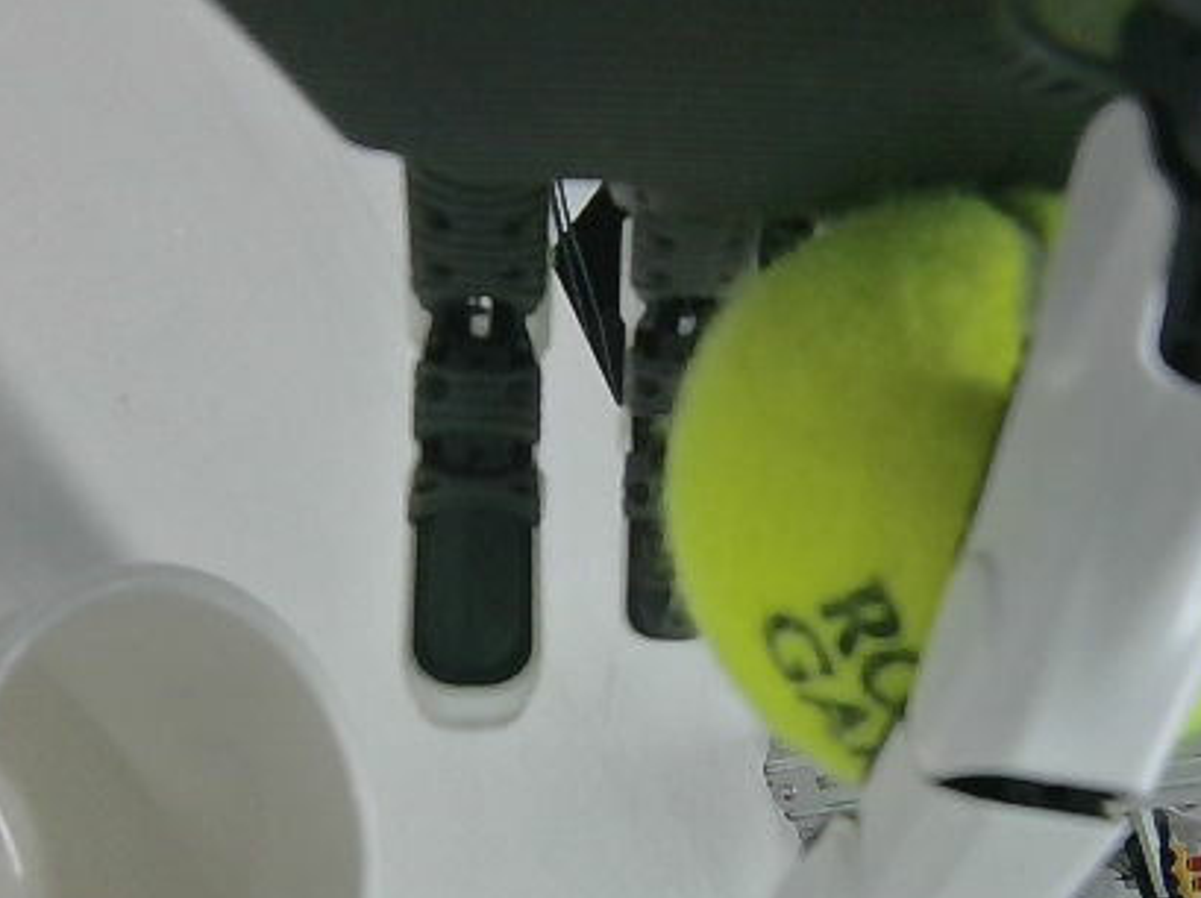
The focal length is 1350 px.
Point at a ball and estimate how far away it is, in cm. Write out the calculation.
Position in the image: (897, 529)
Opposite edges: (749, 702), (904, 200)
Span in the image = sqrt((904 - 749)^2 + (702 - 200)^2) = 525 px
Real span ≈ 4.3 cm
Distance = focal length * real span / span in the image = 1350 * 4.3 / 525 = 11.1 cm
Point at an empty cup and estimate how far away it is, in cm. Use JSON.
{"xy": [148, 867], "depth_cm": 26.8}
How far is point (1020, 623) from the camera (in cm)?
8.7
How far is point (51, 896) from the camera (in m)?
0.260
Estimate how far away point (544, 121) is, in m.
0.094
